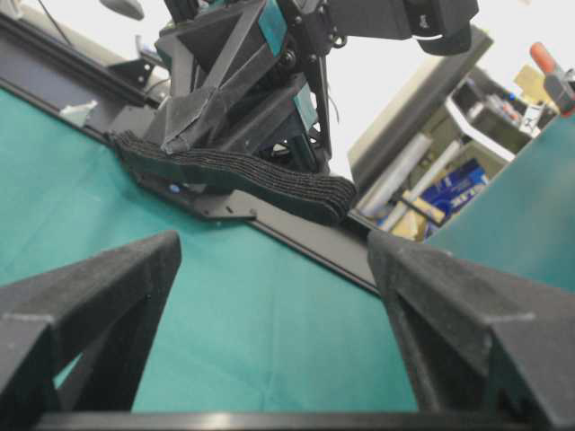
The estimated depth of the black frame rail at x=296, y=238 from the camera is 79.5 centimeters.
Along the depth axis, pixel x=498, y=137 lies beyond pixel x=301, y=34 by 208.6 centimeters.
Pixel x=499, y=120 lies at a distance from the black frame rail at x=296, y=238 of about 184.1 centimeters.
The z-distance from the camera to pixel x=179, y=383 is 49.1 centimeters.
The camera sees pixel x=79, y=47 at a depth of 102.5 centimeters.
